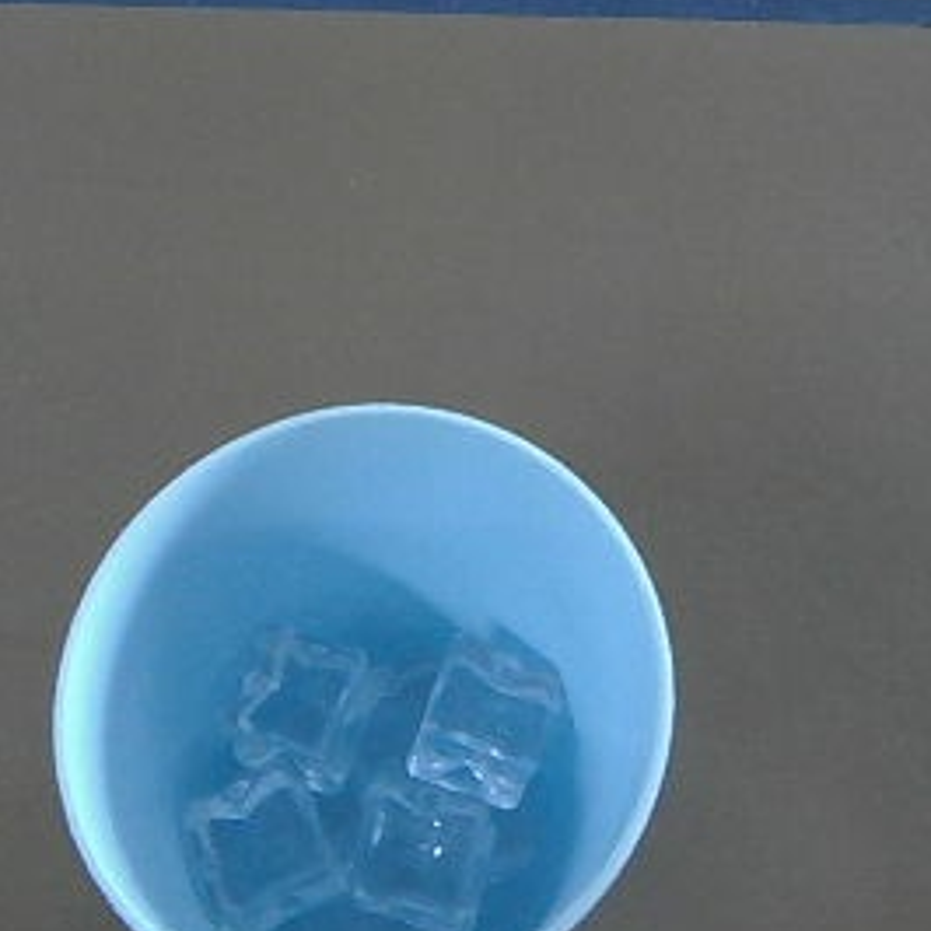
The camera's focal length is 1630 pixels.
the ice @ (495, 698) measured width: 2.0 cm
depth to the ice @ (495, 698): 25.4 cm
